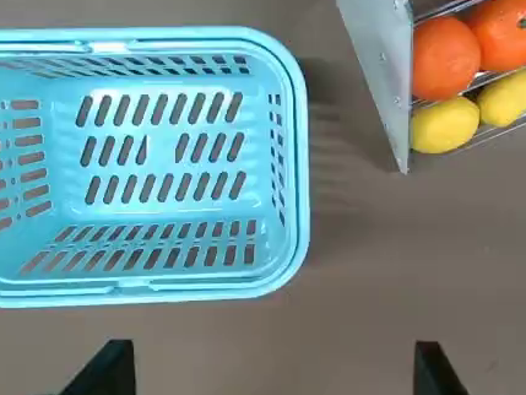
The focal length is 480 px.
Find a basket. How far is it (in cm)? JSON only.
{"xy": [109, 291], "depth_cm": 42.0}
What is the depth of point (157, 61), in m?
0.45
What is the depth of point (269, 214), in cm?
56.2
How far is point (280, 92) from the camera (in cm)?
41.6
